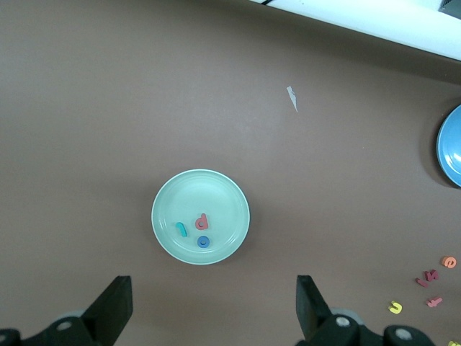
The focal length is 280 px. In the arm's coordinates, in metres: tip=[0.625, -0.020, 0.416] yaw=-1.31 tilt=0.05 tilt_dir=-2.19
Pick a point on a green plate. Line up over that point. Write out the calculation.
Green plate: pixel (196, 192)
Where the gripper would land: (221, 181)
Offset right in the image ≈ -0.054 m
Offset up in the image ≈ -0.023 m
Image right, in the arm's axes = (cos(yaw), sin(yaw)) = (cos(-1.31), sin(-1.31)) = (0.258, -0.966)
Image up, in the arm's axes = (-sin(yaw), cos(yaw)) = (0.966, 0.258)
Move = offset right × image right + offset up × image up = -0.054 × (0.258, -0.966) + (-0.023) × (0.966, 0.258) = (-0.036, 0.046) m
New position = tip + move = (0.625, -0.020) + (-0.036, 0.046) = (0.589, 0.026) m
Distance to move = √((-0.036)² + 0.046²) = 0.058 m
Lined up before moving (within 0.02 m)? 0.058 ≥ 0.02, so no
